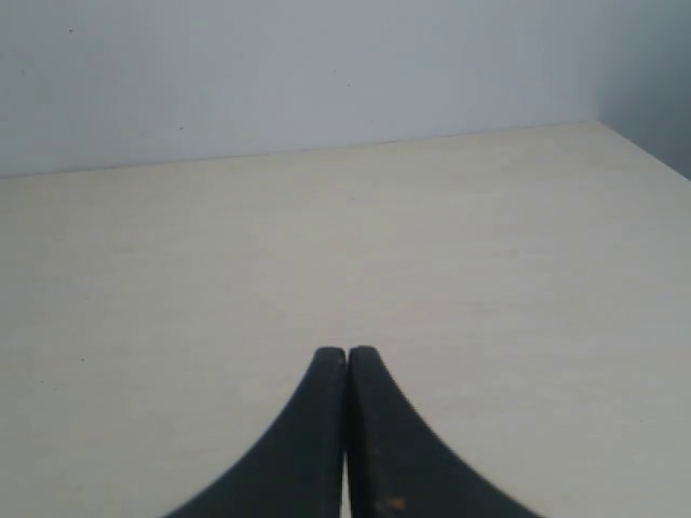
Input: Depth reading at pixel x=636, y=489? Measure in inches. Roughly is fine. Leave out the unit.
Output: 11
Input: What distance is there between pixel x=42, y=466 and pixel x=676, y=405? Measure in inches. Roughly is fine. Leave out the unit.
Output: 15
Input: How much more distant than pixel x=402, y=469 is pixel x=96, y=360? Measure in inches. Roughly is fine. Leave out the unit.
Output: 12
Input: How far is pixel x=313, y=146 from me, looking through this camera? Measure in inches. Roughly is fine. Leave out the unit.
Output: 26
